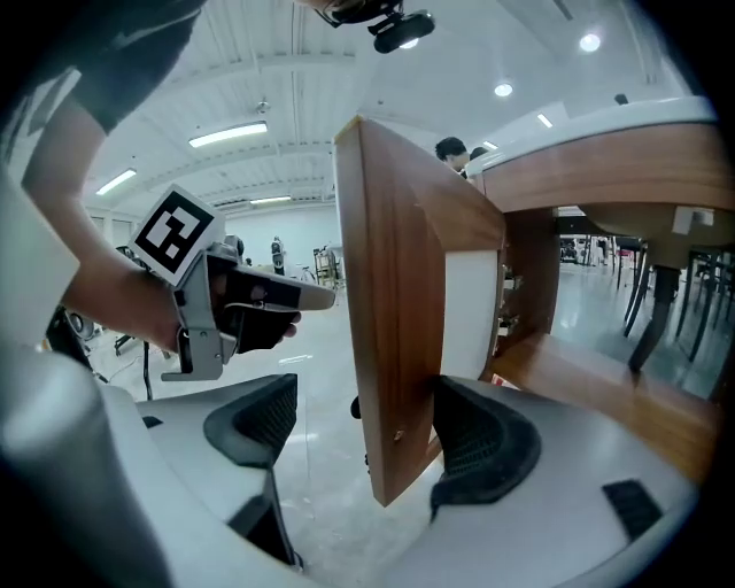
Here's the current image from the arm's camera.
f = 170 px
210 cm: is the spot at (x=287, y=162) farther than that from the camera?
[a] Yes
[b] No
a
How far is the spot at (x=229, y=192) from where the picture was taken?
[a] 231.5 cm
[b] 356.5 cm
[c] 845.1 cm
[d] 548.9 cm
b
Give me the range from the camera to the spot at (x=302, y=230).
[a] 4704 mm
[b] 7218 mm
a
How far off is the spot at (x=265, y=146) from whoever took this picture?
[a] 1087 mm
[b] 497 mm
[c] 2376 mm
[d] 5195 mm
c
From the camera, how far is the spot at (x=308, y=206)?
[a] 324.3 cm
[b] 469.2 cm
b
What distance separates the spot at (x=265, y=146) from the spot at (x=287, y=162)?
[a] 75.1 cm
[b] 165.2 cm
a
